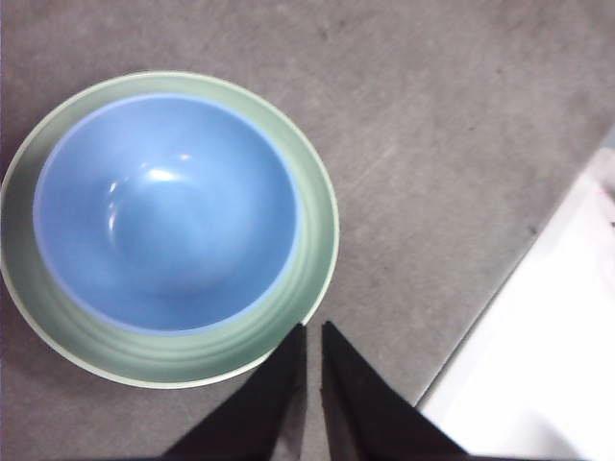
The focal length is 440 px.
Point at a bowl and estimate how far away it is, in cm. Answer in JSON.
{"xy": [164, 212], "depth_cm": 29.1}
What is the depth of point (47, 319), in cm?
24.9
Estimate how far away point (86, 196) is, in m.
0.261
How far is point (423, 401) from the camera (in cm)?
31.4
